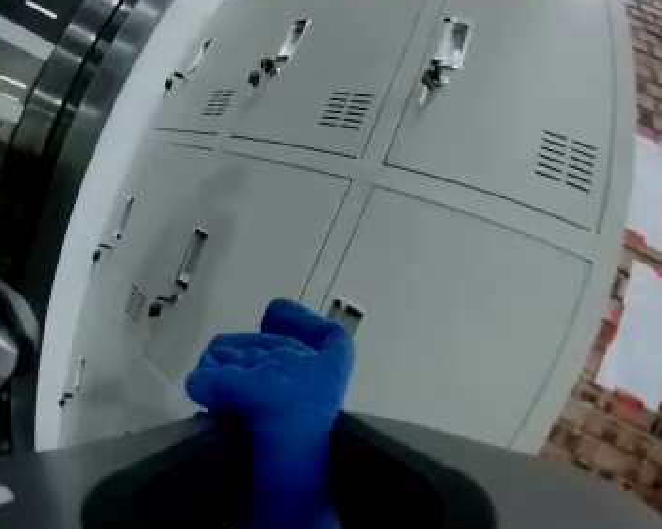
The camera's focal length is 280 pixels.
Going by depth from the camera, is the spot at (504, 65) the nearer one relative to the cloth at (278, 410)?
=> no
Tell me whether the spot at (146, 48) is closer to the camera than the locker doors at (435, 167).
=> no
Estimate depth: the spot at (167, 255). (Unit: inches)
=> 19.1in
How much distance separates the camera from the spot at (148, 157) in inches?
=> 23.0in
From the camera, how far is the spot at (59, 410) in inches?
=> 22.8in
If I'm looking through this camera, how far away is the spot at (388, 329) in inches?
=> 12.4in
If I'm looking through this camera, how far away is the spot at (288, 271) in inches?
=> 14.9in
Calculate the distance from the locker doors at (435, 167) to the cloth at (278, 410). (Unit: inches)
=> 12.9in
